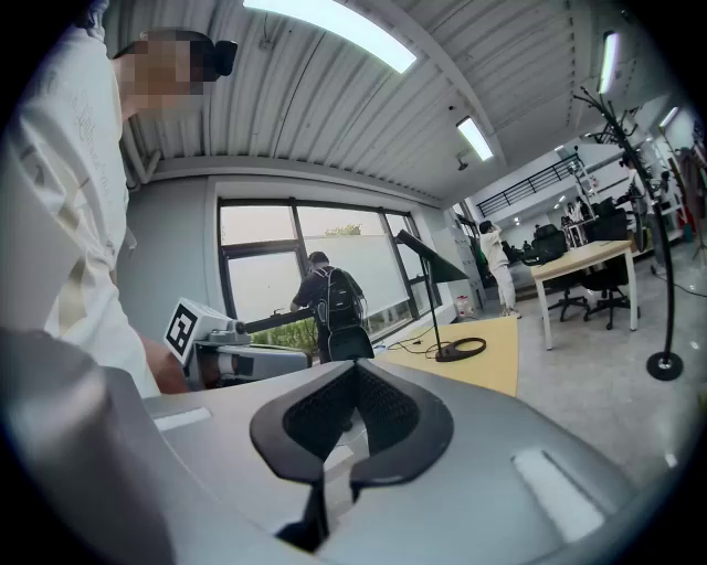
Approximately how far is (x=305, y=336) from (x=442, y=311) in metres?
2.356

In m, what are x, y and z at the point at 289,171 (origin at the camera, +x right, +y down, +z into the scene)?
(-0.791, -1.284, 1.731)

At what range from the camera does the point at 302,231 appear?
202.9 centimetres

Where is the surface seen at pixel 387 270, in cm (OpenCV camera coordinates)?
(53.2, -11.9, 277.2)

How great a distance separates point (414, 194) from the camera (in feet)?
10.597

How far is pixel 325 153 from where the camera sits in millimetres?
1853

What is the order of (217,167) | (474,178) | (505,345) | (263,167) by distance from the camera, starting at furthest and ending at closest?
1. (474,178)
2. (263,167)
3. (217,167)
4. (505,345)

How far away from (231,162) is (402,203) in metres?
2.932

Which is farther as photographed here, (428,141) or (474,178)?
(474,178)

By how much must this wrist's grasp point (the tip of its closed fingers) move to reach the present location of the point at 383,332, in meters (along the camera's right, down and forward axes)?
(0.429, 0.768, 2.295)

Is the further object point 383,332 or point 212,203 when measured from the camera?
point 383,332

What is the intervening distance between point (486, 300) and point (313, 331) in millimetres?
3959

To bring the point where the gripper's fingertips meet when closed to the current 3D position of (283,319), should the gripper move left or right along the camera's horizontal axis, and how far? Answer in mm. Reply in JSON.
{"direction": "left", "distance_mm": 767}

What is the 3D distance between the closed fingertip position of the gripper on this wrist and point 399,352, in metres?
0.764

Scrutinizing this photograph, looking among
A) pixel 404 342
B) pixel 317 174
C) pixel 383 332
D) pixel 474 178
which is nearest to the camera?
pixel 404 342

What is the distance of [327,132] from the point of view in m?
1.541

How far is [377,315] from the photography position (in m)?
2.431

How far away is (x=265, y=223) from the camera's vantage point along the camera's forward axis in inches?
73.29

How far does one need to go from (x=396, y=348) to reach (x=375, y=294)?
1.663 metres

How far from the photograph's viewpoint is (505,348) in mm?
440

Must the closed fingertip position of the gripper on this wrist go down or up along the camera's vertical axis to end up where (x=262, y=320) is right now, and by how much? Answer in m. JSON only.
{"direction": "down", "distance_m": 0.387}

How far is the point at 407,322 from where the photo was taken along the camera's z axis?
2.678 meters

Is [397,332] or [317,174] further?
[397,332]

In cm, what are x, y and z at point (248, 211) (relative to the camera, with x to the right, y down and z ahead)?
(-132.9, -82.4, 176.7)

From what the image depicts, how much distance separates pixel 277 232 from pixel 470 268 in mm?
3472

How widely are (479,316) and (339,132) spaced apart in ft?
12.070

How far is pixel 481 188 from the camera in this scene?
3.076 metres
